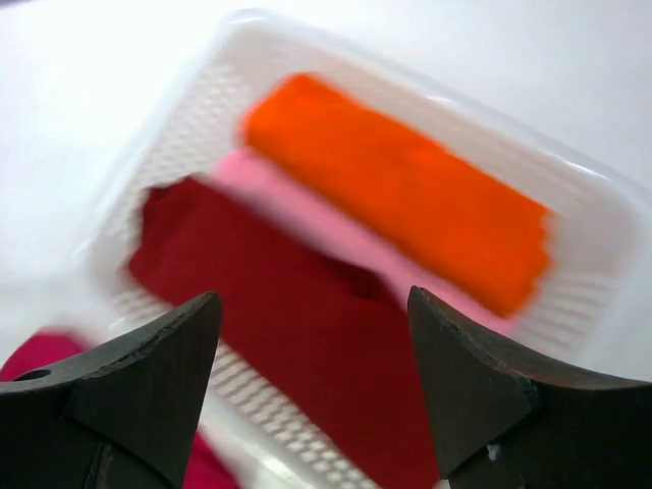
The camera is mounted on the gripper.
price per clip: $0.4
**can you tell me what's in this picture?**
a blurry view past two dark gripper fingers of a pale plastic basket with folded cloths in it, and another reddish cloth lying outside at the lower left.

**Point <46, 469>: more than 30 mm from the lens or not? Answer yes or no.**
Yes

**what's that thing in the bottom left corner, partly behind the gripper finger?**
it looks like a piece of deep pinkish-red cloth.

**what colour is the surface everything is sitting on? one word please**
white

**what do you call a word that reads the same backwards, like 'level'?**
it's called a palindrome.

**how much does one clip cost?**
$0.4 per clip

